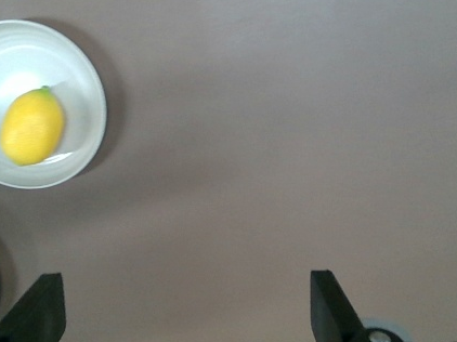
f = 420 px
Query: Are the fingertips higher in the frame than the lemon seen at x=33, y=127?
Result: No.
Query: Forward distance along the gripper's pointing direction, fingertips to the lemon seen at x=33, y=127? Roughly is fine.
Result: 11 inches.
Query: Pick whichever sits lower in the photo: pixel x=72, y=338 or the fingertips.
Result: Pixel x=72, y=338.
